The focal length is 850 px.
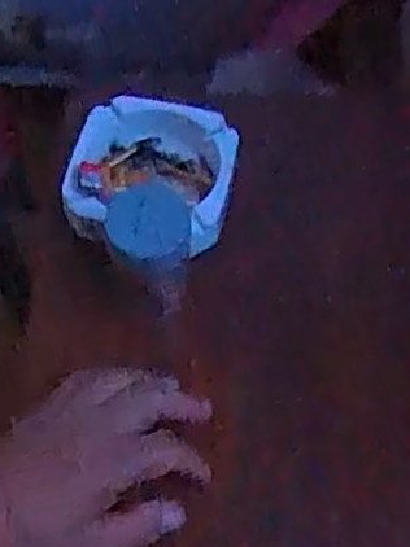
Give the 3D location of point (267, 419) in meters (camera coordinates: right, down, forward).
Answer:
(0.042, 0.098, 0.585)

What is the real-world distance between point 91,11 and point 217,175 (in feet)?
0.497

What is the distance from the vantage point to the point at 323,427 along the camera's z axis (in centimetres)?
58.1

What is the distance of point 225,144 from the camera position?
56.8cm

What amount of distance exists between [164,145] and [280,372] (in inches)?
6.91

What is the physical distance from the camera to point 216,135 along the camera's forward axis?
57.5cm

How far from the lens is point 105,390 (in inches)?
18.06

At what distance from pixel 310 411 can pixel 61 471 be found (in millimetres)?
218

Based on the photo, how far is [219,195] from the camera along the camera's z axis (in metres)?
0.557

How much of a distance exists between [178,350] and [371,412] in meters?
0.135

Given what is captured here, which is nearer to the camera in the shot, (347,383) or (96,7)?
(96,7)

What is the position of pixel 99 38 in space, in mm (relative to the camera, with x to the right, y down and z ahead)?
(-60, -135, 476)

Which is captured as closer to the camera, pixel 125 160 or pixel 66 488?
pixel 66 488

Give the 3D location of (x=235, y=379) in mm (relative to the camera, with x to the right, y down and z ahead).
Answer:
(21, 73, 594)

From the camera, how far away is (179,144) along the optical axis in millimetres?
577

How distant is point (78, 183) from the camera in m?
0.546

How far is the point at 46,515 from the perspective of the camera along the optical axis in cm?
42.0

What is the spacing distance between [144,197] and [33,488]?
6.82 inches

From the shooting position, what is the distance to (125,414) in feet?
1.466

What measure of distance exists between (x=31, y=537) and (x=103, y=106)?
0.956ft

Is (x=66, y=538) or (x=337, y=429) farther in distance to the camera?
(x=337, y=429)
